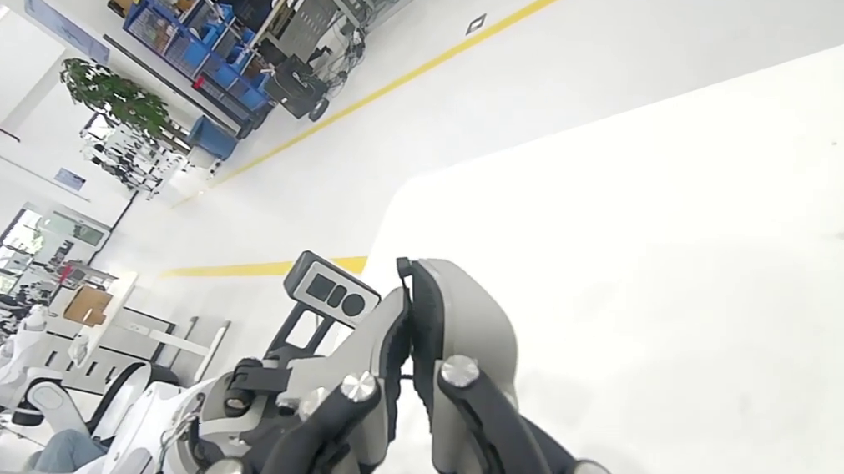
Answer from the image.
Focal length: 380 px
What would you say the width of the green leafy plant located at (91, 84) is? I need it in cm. Roughly 56.0 cm.
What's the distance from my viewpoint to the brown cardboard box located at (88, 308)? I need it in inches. Roughly 93.3 in.
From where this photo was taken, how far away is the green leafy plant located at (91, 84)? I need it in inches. About 173.3 in from the camera.
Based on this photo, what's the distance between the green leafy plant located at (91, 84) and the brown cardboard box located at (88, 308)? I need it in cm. About 365.2 cm.
